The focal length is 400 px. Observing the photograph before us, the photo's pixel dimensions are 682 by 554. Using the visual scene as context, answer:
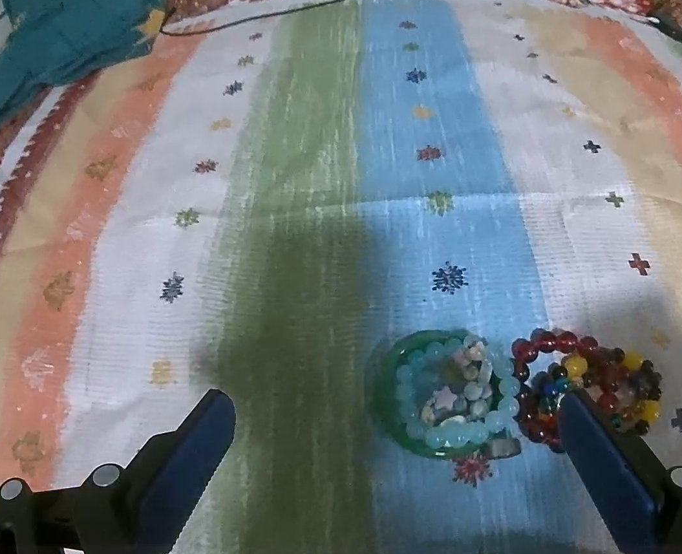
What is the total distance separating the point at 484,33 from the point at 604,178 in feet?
0.855

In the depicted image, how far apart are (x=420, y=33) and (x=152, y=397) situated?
45.5cm

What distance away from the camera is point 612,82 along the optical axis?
0.336m

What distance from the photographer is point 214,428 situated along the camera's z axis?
105mm

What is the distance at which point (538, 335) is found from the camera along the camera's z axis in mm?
214

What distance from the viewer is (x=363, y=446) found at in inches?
7.84

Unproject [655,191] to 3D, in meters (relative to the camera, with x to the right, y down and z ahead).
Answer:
(0.263, -0.076, 0.254)

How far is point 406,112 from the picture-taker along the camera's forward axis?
1.077 ft

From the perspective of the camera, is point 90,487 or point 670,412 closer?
point 90,487

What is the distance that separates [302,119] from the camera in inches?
13.28

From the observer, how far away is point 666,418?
0.567ft

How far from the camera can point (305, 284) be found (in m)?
0.254

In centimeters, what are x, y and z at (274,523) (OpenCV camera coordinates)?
(-3.9, 12.8, 17.9)

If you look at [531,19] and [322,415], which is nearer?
[322,415]

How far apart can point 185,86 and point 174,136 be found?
0.318 ft

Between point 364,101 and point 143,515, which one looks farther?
point 364,101

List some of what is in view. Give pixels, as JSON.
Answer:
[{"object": "teal garment", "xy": [67, 5]}]

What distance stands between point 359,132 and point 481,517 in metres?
0.296
